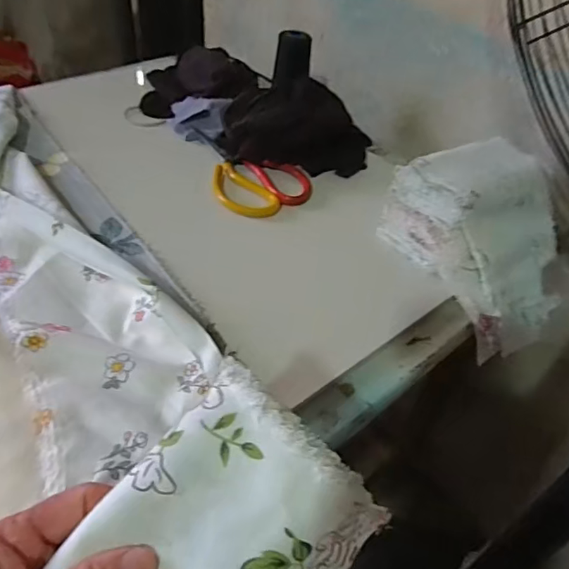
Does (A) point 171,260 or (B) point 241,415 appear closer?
(B) point 241,415

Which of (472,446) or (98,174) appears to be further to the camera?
(472,446)

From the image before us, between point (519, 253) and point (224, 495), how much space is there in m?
0.400

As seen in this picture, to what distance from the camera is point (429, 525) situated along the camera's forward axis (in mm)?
827

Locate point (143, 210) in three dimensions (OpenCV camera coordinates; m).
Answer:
(-0.145, -0.077, 0.530)

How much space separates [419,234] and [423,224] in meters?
0.011

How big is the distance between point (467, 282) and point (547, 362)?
0.273m

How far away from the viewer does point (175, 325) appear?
396 millimetres

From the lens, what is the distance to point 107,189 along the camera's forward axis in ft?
1.803

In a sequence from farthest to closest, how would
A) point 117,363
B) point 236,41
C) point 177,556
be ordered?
point 236,41, point 117,363, point 177,556

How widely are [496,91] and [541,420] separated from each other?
42.9 cm

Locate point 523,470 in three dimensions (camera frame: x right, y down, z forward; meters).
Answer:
(0.334, 0.259, 0.718)

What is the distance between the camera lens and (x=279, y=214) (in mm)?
546

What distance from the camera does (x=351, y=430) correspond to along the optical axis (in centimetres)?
39.2

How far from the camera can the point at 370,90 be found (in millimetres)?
719

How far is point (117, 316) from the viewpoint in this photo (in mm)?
419

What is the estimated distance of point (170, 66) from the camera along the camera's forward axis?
2.375 ft

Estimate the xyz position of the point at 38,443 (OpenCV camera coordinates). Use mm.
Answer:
(-159, 103, 332)

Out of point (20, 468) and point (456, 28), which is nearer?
point (20, 468)

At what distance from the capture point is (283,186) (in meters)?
0.575

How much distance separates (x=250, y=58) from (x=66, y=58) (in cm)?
106.9

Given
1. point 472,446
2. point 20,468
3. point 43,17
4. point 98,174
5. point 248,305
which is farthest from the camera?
point 43,17

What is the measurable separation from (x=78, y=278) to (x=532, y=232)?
0.436 metres
